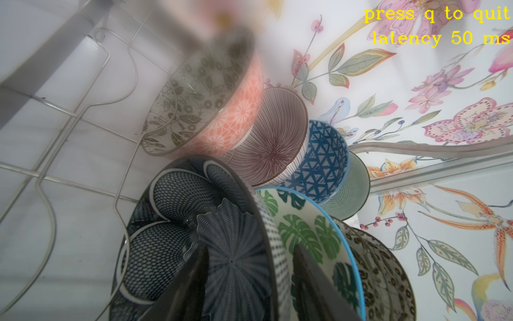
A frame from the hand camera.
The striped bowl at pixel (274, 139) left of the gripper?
Nope.
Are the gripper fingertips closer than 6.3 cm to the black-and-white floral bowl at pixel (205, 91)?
Nope.
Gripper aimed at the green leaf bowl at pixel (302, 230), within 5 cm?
Nope.
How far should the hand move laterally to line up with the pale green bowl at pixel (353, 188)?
Right 14.7 cm.
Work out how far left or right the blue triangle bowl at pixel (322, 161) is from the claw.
Right 10.7 cm.
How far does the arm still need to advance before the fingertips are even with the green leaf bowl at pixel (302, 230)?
~4.9 cm.
